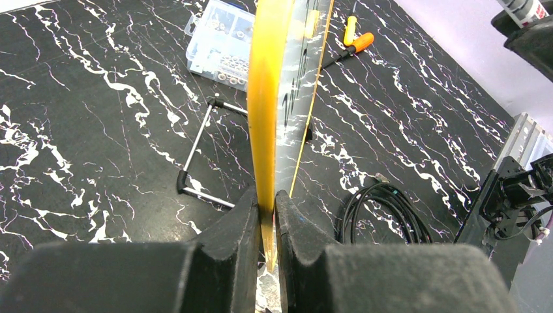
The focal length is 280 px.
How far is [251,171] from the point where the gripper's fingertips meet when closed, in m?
0.264

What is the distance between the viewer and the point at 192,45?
42.4 cm

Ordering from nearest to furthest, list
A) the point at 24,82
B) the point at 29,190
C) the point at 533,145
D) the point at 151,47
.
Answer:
the point at 29,190 < the point at 24,82 < the point at 151,47 < the point at 533,145

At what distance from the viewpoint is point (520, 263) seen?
1.688 ft

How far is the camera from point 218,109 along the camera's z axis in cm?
43.4

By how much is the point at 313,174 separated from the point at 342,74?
235 millimetres

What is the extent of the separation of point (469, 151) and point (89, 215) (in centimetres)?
69.4

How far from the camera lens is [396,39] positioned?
0.667 metres

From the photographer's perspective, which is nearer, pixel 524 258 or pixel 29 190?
pixel 29 190

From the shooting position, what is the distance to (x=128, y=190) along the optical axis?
34.7 cm

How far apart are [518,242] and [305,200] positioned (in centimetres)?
44.6

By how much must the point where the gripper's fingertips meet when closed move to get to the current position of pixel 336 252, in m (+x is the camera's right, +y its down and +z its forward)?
(0.010, -0.007, -0.117)

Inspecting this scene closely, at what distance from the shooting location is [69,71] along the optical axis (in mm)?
381

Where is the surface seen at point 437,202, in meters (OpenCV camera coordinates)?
(0.302, 0.078, 0.507)

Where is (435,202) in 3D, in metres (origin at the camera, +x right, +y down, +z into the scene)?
(0.297, 0.078, 0.505)

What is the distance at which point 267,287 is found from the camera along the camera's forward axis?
353 mm

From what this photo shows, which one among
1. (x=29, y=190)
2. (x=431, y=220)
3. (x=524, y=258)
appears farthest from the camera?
(x=524, y=258)

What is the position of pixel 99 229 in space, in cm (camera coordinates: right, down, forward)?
(-19.7, 8.0, 32.1)

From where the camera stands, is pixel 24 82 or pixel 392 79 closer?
pixel 24 82

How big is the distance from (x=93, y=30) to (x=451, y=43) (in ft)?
2.640

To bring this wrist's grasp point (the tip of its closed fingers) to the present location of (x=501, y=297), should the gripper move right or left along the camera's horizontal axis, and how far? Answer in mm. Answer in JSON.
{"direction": "right", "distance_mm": 27}

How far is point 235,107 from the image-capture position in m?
0.443

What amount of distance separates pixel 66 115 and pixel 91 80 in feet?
0.205

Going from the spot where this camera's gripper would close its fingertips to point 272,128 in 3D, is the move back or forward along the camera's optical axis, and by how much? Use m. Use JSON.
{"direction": "back", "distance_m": 0.083}

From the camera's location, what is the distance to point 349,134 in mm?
502

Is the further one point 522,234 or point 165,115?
point 522,234

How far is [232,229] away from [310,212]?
34.0cm
